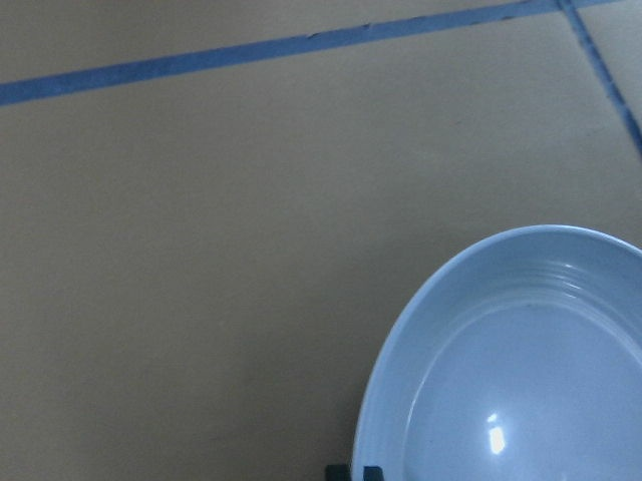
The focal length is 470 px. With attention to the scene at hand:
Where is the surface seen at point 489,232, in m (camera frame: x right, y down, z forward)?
(0.080, -0.005, 0.222)

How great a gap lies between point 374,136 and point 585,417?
15.4 cm

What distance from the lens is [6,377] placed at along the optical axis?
6.25 inches

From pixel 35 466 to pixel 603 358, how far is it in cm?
22.7

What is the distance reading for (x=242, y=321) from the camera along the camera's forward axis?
18.3 cm

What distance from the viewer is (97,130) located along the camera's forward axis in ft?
0.622

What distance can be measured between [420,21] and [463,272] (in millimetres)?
144

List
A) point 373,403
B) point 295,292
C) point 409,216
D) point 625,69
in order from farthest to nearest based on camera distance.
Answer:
point 625,69 → point 409,216 → point 295,292 → point 373,403

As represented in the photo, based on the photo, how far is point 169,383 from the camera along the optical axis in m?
0.171

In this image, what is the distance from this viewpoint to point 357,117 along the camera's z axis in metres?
0.222

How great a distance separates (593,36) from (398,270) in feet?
0.657

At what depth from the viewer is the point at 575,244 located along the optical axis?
193 millimetres

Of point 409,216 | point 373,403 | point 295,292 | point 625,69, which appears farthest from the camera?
point 625,69

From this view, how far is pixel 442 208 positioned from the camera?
0.718ft

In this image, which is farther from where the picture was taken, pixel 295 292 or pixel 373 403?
pixel 295 292

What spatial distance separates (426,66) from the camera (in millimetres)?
240

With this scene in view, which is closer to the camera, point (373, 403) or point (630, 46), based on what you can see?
point (373, 403)

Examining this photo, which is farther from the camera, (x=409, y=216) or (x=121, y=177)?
(x=409, y=216)

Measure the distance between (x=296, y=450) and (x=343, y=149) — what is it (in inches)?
5.07

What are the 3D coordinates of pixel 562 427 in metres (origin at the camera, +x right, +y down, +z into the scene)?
(0.102, 0.078, 0.196)

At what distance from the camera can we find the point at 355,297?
0.646ft

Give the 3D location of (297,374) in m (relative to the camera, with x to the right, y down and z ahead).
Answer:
(-0.009, 0.051, 0.182)

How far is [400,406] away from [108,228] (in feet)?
0.431
